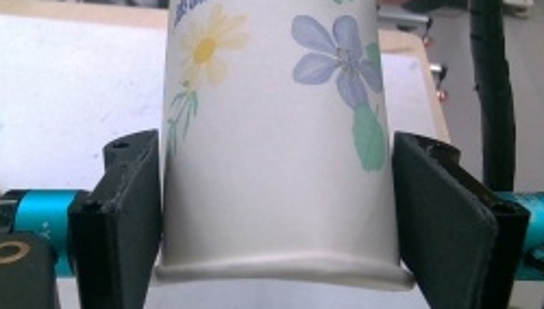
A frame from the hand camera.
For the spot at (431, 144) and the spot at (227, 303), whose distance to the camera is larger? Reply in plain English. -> The spot at (227, 303) lies farther out.
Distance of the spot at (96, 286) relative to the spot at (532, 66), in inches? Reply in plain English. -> approx 88.3 inches
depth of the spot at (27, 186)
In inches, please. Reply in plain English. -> Roughly 10.8 inches from the viewpoint.
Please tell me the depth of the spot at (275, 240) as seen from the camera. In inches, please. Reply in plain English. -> The depth is 3.2 inches.
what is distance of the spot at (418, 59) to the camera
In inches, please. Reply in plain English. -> Roughly 18.4 inches from the viewpoint.
